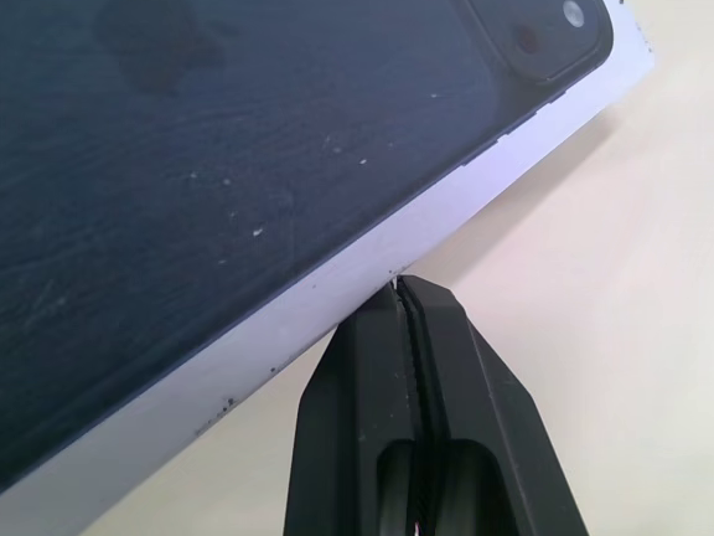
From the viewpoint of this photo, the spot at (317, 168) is 82 millimetres away.
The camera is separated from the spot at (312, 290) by 79 millimetres.
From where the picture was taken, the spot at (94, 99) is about 69 millimetres away.
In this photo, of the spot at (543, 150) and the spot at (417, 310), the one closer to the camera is the spot at (417, 310).
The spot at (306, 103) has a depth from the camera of 83 millimetres.
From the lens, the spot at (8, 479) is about 62 millimetres away.
